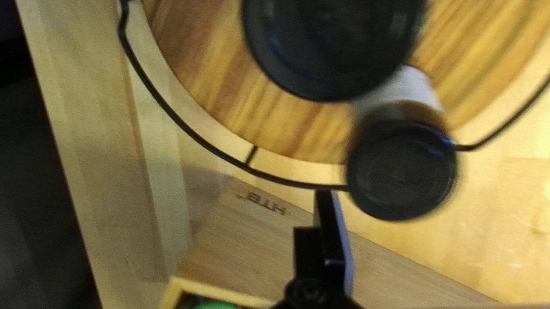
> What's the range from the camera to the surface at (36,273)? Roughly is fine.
about 22in
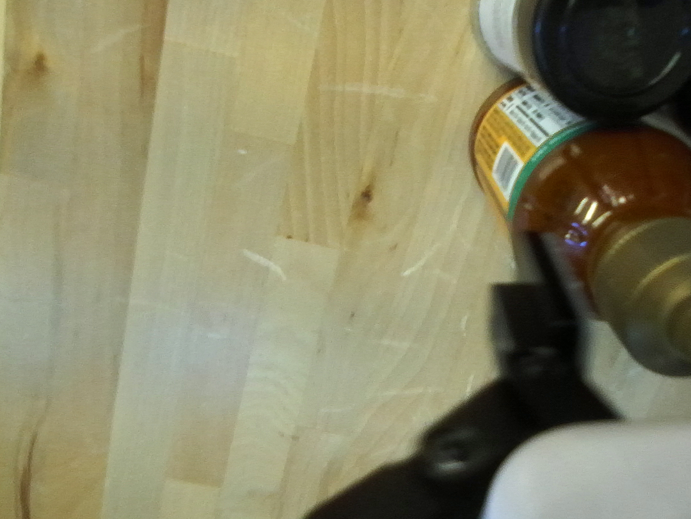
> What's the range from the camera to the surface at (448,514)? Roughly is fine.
about 4in
